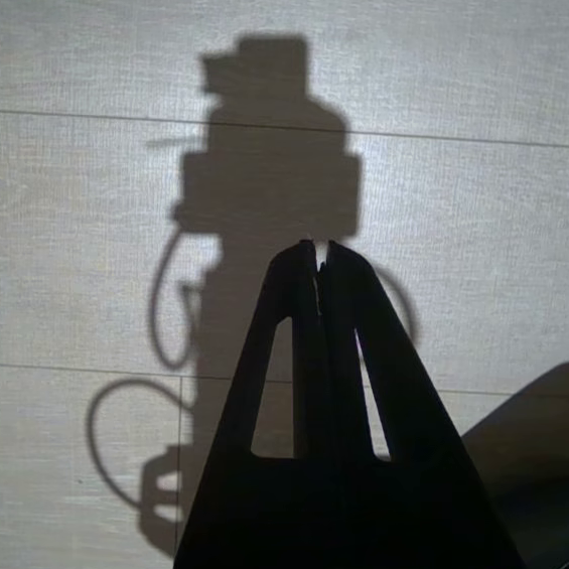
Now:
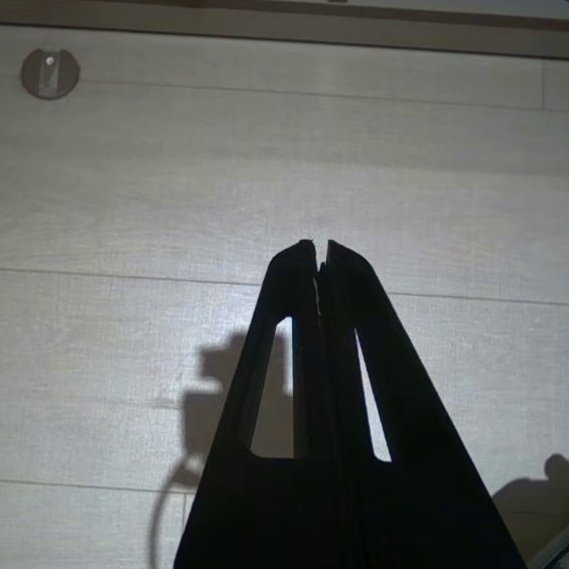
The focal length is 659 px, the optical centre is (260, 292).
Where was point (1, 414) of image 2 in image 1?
out of view
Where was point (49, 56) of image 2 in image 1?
out of view
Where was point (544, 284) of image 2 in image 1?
out of view
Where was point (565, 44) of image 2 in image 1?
out of view
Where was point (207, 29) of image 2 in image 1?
out of view
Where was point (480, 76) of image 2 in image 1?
out of view
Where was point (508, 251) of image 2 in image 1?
out of view
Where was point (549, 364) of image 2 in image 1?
out of view
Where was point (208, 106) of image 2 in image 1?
out of view
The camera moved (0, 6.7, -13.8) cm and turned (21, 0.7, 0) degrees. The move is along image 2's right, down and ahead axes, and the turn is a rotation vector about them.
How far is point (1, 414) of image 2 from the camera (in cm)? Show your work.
Same point in image 1: out of view, so can't triangulate
Depth ≈ 61.3 cm
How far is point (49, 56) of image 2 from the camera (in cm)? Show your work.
Same point in image 1: out of view, so can't triangulate
Depth ≈ 66.1 cm
